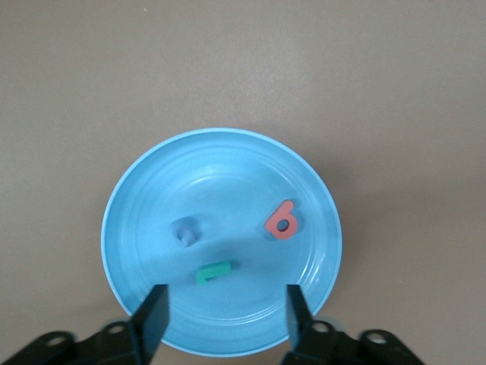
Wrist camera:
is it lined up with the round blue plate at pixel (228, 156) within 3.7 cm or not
no
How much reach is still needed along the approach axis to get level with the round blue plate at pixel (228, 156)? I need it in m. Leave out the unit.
0.091
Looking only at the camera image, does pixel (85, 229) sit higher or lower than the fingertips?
higher
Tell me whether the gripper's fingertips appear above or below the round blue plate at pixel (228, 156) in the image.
below
